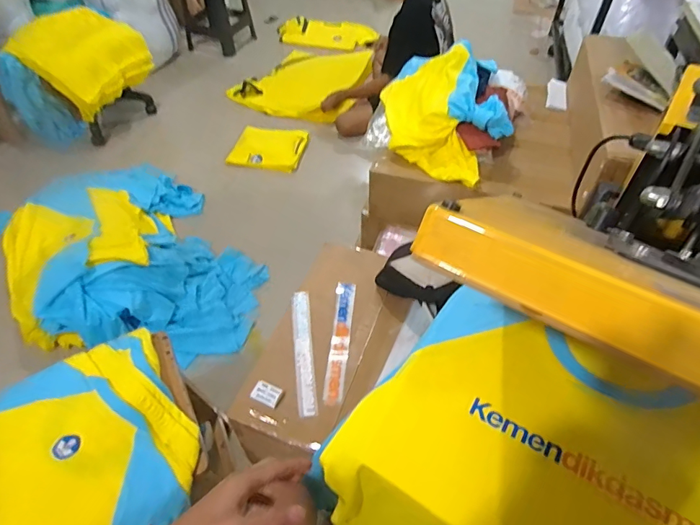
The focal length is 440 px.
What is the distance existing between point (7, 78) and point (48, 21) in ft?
1.099

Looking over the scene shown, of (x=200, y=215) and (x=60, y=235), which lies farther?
(x=200, y=215)

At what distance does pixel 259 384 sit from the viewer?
759mm

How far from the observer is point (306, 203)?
6.103 feet

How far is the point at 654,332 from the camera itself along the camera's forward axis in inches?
9.07

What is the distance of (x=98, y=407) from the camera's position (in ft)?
2.309

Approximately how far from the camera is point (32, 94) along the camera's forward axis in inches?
87.43

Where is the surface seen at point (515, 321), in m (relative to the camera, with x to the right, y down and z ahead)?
(0.206, 0.074, 0.550)

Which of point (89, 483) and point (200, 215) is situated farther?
point (200, 215)

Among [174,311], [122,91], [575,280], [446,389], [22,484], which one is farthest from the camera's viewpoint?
[122,91]

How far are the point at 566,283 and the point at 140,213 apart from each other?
1.752 metres

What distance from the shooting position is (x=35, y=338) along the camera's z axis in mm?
1329

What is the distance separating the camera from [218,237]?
178.2cm

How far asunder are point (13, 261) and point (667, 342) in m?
1.765

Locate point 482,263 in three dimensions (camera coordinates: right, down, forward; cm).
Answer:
(7.9, 0.1, 26.1)

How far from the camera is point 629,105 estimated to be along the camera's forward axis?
95.2cm

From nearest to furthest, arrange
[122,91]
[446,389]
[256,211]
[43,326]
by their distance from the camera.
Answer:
1. [446,389]
2. [43,326]
3. [256,211]
4. [122,91]

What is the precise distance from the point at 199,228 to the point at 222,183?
282 millimetres

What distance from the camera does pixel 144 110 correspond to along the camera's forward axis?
251.7 cm

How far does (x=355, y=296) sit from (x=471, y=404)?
1.423 feet

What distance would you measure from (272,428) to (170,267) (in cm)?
91.0

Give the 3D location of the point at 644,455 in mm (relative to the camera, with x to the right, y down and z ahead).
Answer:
(297, 195, 448)

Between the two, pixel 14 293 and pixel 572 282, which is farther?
pixel 14 293
